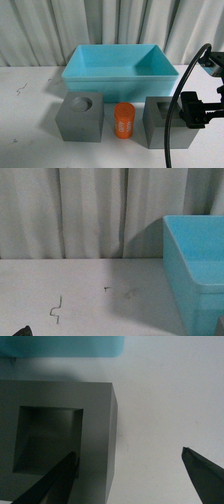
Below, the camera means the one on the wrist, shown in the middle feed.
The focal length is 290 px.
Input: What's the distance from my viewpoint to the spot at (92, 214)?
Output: 567 mm
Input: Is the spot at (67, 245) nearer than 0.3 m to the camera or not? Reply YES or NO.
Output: NO
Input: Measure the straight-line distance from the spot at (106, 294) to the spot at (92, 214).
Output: 160 mm
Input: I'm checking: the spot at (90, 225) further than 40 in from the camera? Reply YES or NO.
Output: NO
